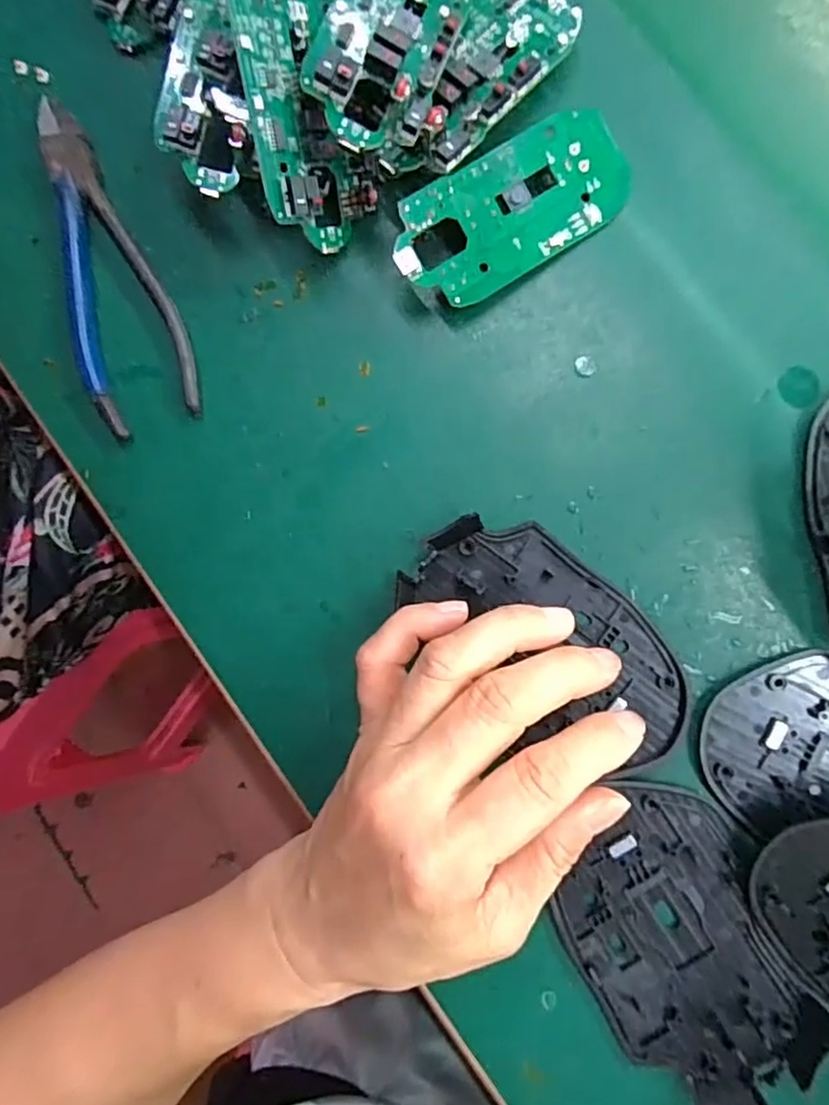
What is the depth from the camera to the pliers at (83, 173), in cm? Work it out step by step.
Edges: (39, 100), (201, 411)
True size parallel to the image plane ≈ 14.9 cm
Apparent size = √((201 − 39)² + (411 − 100)²) = 351 px
Focal length ≈ 620 px
Depth = focal length × true size ÷ apparent size = 620 × 14.9 ÷ 351 = 26.3 cm
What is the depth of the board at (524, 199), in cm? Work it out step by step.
Edges: (399, 273), (618, 148)
True size parallel to the image plane ≈ 9.8 cm
Apparent size = √((618 − 399)² + (273 − 148)²) = 252 px
Depth = focal length × true size ÷ apparent size = 620 × 9.8 ÷ 252 = 24.1 cm
